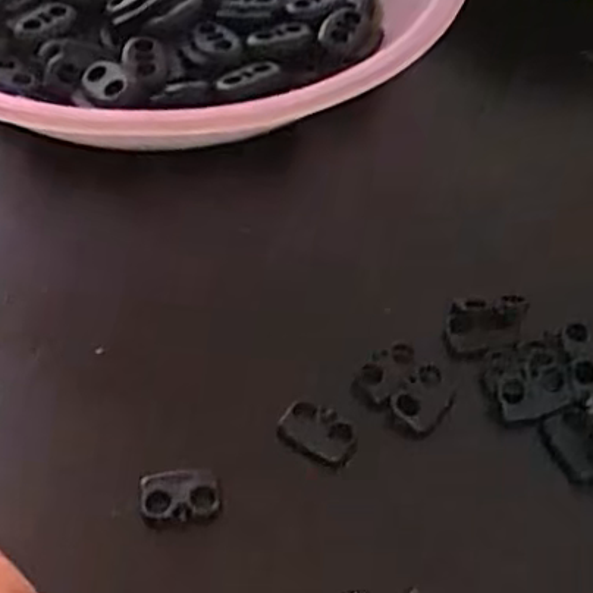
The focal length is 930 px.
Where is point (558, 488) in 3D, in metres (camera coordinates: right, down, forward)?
(0.060, 0.044, 0.214)

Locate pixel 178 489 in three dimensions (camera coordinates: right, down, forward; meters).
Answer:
(-0.027, 0.044, 0.207)

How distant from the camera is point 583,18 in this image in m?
0.310

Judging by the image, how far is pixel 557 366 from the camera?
0.752ft

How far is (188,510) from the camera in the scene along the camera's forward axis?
0.669 ft

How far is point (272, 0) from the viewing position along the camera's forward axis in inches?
11.96

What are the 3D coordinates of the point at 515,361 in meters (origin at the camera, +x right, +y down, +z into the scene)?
(0.054, 0.016, 0.232)

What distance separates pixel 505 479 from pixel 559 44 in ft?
0.532

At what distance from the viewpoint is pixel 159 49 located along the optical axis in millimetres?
288

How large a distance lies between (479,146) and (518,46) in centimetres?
3.8

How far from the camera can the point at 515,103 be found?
32.2 centimetres

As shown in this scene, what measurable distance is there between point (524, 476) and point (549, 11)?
166 mm

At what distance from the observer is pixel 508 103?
1.058ft

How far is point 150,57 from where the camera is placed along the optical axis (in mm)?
287

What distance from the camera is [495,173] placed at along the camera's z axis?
340mm
